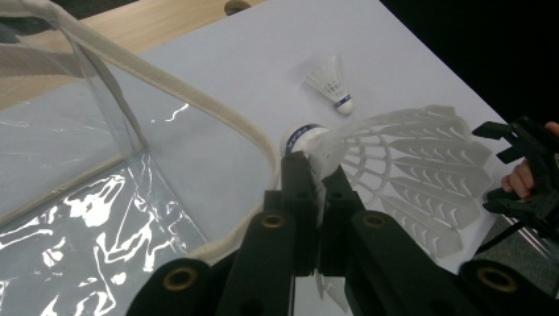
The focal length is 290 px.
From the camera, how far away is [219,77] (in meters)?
0.399

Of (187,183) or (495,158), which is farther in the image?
(495,158)

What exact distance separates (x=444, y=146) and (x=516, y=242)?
1.535m

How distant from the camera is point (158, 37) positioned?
1.374 ft

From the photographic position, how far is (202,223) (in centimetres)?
32.2

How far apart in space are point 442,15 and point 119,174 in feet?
2.505

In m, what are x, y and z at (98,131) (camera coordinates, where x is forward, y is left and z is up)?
(0.330, 0.211, 0.032)

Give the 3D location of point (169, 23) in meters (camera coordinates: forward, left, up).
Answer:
(0.434, 0.169, 0.207)

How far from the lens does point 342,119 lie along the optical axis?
0.424 m

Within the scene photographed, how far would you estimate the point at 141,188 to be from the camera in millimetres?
319

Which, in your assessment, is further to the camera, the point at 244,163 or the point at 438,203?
the point at 244,163

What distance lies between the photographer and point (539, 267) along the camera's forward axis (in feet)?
4.051

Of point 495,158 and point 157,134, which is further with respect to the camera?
point 495,158

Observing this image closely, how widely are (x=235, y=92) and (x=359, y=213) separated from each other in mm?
348

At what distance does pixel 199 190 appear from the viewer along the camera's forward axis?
335mm

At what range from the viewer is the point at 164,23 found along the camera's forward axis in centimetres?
43.1

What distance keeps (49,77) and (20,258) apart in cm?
20.7
